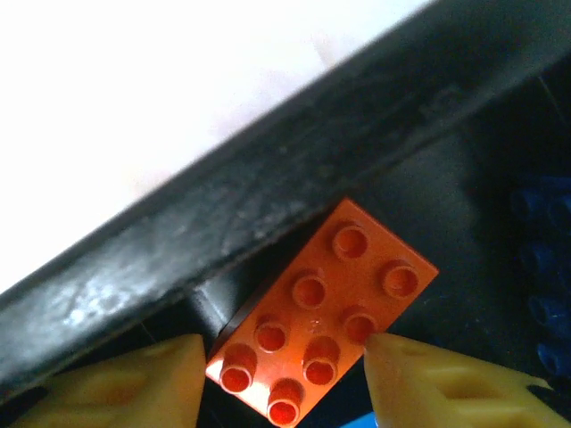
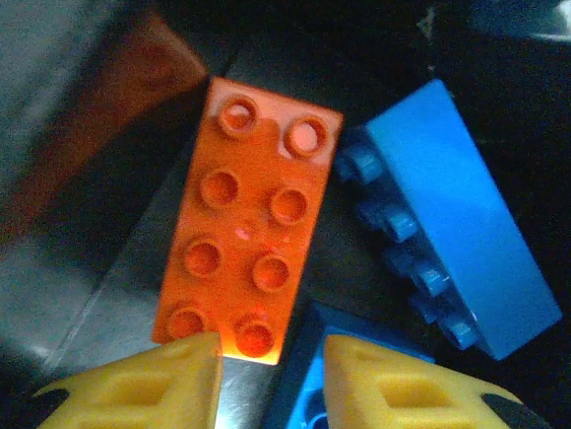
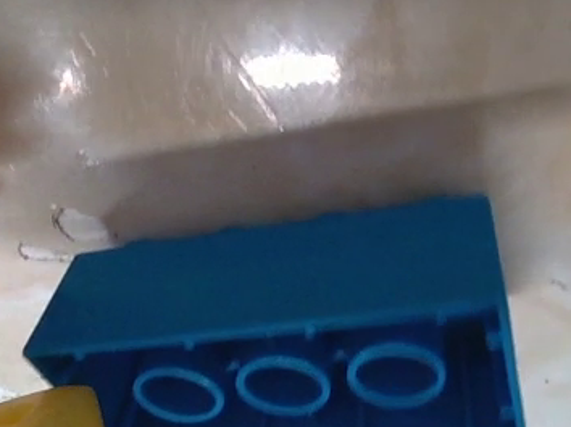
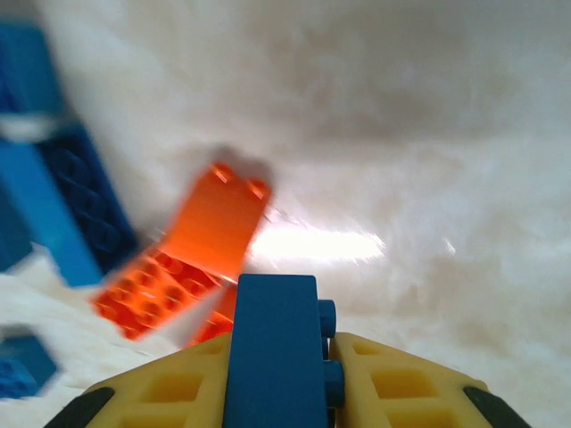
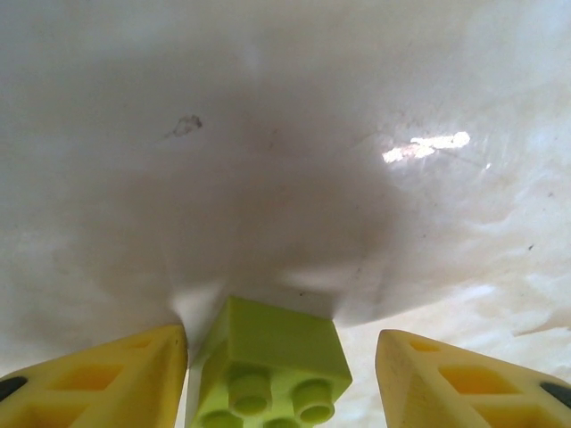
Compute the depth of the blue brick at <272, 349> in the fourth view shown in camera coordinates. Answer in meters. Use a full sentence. The camera is separated from the blue brick at <272, 349> in the fourth view shown by 0.075 meters.
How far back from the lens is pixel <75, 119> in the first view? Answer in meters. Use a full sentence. The range from the camera to pixel <75, 119> in the first view is 0.108 meters.
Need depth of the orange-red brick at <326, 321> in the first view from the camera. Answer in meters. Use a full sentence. The depth of the orange-red brick at <326, 321> in the first view is 0.091 meters.
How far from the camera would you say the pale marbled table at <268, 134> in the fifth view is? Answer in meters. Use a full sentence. The distance between the camera and the pale marbled table at <268, 134> in the fifth view comes out to 0.068 meters.
